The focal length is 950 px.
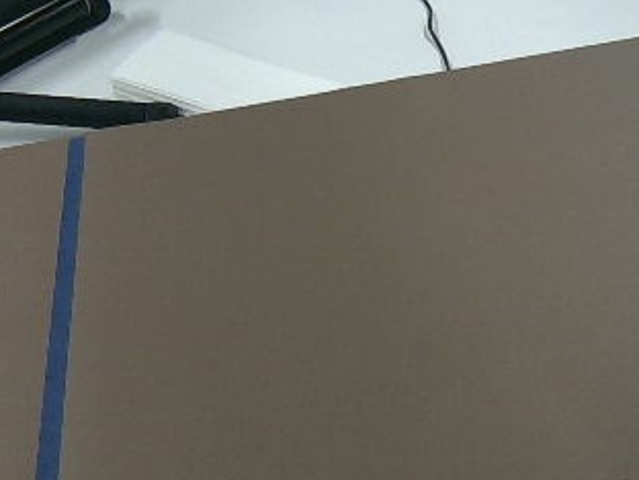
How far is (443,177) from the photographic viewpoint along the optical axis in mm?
540

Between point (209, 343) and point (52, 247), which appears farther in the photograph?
point (52, 247)

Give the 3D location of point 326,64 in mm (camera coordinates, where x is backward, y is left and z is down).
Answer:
(-839, -7, -153)

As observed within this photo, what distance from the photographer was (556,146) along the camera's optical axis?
546mm

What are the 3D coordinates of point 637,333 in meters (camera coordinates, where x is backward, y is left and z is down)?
(-0.439, -0.151, 0.045)

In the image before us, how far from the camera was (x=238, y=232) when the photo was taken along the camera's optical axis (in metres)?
0.53

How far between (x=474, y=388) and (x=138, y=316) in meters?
0.17

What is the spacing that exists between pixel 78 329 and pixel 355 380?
0.15m

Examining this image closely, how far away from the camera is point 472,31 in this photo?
0.85 m

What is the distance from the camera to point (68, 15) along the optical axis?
2.939 ft

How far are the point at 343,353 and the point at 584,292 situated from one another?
0.12 m

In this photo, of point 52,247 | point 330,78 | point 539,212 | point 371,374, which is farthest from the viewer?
point 330,78

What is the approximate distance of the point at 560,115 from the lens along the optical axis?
0.57 m

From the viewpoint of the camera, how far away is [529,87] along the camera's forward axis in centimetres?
59.3

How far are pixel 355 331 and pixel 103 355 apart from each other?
0.12 m

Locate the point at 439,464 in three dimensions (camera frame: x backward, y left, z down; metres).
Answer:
(-0.405, -0.051, 0.096)

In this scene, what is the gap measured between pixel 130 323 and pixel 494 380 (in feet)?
0.61

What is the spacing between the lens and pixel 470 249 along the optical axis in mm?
496

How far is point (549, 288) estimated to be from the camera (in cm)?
46.8

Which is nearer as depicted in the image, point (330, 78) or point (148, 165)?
point (148, 165)

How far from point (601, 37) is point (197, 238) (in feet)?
1.50

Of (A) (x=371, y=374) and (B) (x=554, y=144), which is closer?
(A) (x=371, y=374)

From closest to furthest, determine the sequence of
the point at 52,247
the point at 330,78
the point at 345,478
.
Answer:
the point at 345,478 → the point at 52,247 → the point at 330,78
